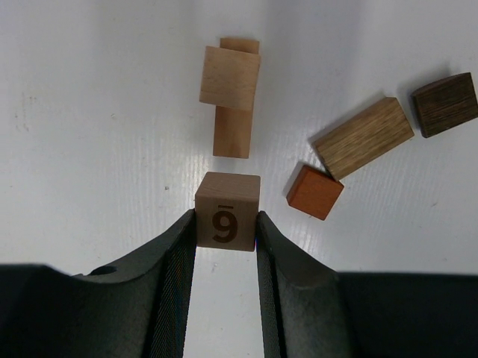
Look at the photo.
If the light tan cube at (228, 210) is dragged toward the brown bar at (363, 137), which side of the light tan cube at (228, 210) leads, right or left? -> Right
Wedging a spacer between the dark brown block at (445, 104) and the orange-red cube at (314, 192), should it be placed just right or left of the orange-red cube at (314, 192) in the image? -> Right
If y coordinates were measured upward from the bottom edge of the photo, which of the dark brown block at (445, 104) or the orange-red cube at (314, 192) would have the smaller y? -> The orange-red cube
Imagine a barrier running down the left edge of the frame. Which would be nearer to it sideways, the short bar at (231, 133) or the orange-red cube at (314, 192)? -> The short bar
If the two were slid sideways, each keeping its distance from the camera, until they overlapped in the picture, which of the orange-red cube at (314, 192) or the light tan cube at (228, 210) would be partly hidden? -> The orange-red cube
